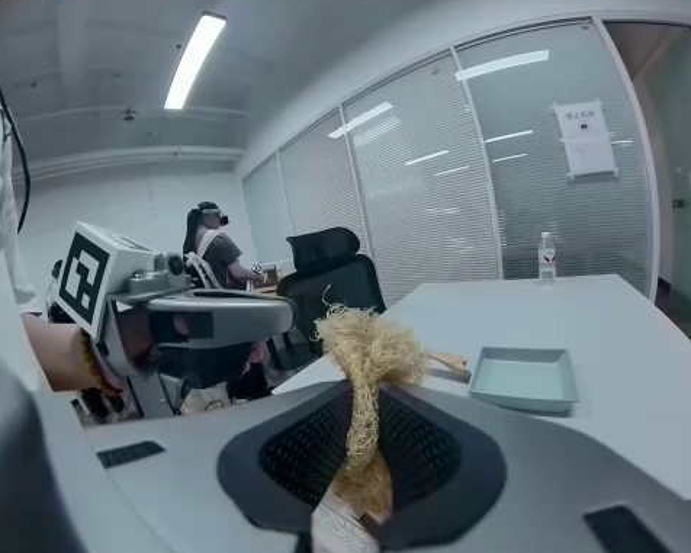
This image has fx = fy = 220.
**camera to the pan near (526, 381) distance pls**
Around 28.1 centimetres

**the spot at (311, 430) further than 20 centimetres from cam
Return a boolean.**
False

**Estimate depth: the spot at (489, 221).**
Around 113.6 centimetres

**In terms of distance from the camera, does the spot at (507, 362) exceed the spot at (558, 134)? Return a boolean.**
False

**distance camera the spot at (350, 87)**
Around 144.7 centimetres

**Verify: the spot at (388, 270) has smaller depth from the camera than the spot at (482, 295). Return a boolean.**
False

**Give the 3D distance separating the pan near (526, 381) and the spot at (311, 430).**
Around 40.3 centimetres

